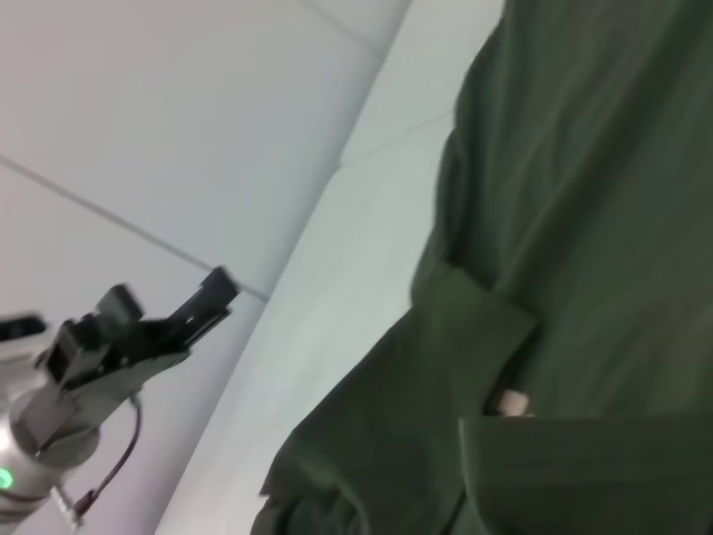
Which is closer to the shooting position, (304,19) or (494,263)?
(494,263)

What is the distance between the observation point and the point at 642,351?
0.31 meters

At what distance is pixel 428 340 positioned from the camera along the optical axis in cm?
42.2

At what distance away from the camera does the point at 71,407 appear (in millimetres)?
438

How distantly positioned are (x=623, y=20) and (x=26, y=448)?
495mm

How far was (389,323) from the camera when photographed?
0.54 meters

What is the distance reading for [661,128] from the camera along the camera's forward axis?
371 millimetres

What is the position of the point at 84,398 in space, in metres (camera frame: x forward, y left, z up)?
(0.437, 0.179, -0.081)

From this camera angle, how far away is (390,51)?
0.94 meters

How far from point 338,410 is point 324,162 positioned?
1.835 ft

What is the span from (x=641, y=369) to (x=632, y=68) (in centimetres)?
21.1

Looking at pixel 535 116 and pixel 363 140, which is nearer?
pixel 535 116

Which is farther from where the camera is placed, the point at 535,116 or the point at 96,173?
the point at 96,173

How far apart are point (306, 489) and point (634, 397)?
215mm

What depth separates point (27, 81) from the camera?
0.76m

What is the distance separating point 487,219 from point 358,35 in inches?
22.95

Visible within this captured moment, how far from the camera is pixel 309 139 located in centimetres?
92.3

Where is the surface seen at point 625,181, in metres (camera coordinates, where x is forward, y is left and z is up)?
(0.372, -0.143, 0.049)

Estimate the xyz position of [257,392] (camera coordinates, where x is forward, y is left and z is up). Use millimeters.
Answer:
(722, 112, -130)

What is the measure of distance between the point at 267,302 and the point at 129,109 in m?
0.29

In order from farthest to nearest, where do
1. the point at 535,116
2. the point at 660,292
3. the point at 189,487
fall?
the point at 189,487 → the point at 535,116 → the point at 660,292

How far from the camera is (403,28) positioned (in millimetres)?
939

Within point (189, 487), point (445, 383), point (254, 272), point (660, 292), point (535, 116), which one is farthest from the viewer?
point (254, 272)
